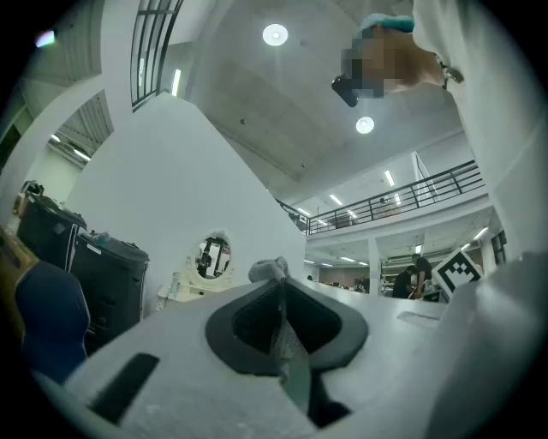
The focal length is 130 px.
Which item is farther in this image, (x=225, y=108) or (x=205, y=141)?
(x=225, y=108)

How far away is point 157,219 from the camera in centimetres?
122.6

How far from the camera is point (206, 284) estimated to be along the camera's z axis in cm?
140.6

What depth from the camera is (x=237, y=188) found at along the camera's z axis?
2030 millimetres

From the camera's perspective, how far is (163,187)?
1333 mm

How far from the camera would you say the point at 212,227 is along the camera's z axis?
163.9 centimetres

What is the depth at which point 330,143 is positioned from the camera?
416.6cm

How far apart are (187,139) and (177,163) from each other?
50.7cm

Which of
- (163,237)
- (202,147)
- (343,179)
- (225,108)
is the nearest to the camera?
(163,237)

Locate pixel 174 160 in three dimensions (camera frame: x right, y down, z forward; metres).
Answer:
(-1.454, -0.807, 1.467)

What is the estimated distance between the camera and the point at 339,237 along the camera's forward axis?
3.843m

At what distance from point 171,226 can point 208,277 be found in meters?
0.787

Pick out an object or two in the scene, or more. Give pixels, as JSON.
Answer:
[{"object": "mirror", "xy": [212, 255]}, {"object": "cloth", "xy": [269, 269]}]

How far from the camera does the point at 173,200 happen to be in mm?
1385

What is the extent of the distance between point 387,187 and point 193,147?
6.746 meters

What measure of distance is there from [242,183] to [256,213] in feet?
1.892

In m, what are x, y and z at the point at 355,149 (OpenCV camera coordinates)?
(2.920, -2.523, 4.047)

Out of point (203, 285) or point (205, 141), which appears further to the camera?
point (205, 141)
